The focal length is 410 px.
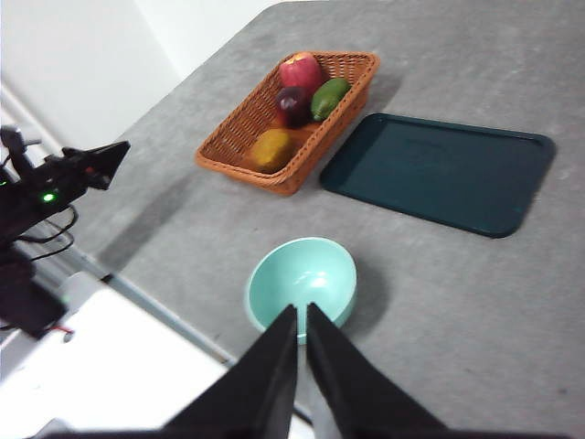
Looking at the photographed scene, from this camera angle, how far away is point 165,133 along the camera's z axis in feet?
2.741

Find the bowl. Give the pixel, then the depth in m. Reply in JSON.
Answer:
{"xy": [302, 281], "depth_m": 0.482}

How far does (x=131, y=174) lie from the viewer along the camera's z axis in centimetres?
78.1

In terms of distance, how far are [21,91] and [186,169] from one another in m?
0.907

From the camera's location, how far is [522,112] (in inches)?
21.98

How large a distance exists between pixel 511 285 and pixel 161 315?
0.418 meters

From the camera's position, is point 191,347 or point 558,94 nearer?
point 191,347

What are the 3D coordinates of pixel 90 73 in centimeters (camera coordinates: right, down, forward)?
(-69.1, -47.7, 136.4)

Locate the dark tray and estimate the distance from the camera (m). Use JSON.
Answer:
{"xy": [439, 172], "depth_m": 0.534}

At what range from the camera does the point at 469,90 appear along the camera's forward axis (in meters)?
0.622

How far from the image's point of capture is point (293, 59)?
2.255 feet

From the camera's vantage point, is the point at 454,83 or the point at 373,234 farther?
the point at 454,83

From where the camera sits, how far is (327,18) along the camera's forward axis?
36.83 inches

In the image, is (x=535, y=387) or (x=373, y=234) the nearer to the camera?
(x=535, y=387)

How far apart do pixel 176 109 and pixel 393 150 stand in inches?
20.52

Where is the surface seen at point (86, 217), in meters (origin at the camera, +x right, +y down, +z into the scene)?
(-0.380, -0.002, 0.737)

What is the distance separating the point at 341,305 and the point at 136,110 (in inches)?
52.73

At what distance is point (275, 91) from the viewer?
28.15 inches

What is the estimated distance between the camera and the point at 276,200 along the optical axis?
604 mm
